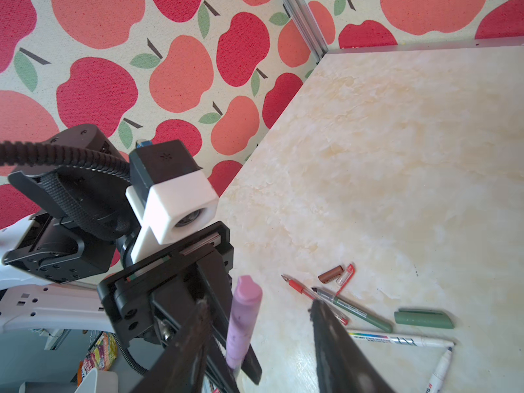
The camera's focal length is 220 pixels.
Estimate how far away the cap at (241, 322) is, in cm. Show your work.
True size ≈ 1.2 cm
Opposite edges: (229, 320), (254, 325)
Apparent size = √((254 - 229)² + (325 - 320)²) = 25 px
Distance from the camera = focal length × true size / apparent size = 220 × 1.2 / 25 = 10.6 cm
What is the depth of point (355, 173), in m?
0.425
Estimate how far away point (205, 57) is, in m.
0.594
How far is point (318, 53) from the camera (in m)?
0.728
